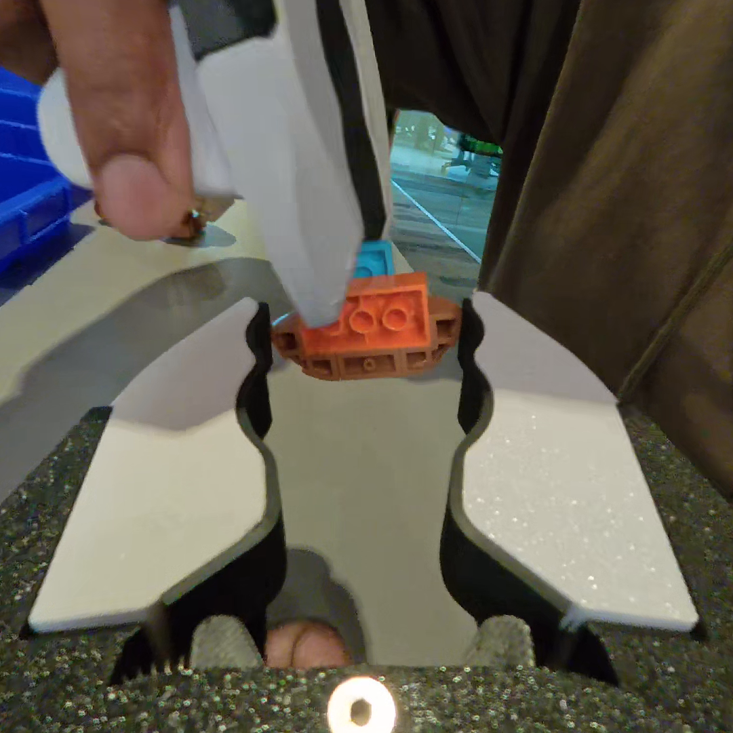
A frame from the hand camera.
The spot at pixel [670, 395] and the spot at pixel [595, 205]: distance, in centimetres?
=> 9.8cm.
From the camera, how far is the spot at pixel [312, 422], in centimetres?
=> 29.7cm.
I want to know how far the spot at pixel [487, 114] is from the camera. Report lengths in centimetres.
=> 33.1cm.
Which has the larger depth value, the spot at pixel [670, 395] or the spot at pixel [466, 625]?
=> The spot at pixel [670, 395].
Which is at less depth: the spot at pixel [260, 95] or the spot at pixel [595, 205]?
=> The spot at pixel [260, 95].
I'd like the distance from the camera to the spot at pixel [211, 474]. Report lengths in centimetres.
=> 8.0cm.
